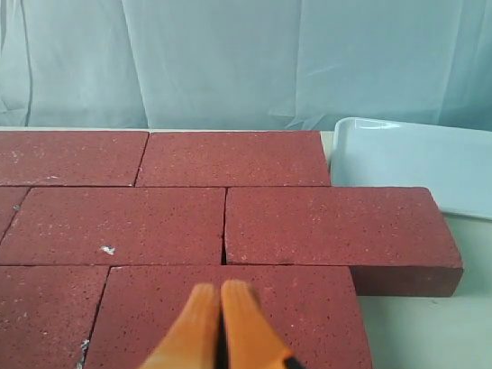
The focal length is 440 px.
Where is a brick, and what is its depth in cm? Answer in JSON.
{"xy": [278, 158], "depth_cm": 56.7}
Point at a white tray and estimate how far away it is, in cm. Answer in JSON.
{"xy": [465, 166], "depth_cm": 62.3}
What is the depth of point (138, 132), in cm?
61.7
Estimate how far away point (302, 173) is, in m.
0.543
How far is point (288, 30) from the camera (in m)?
0.632
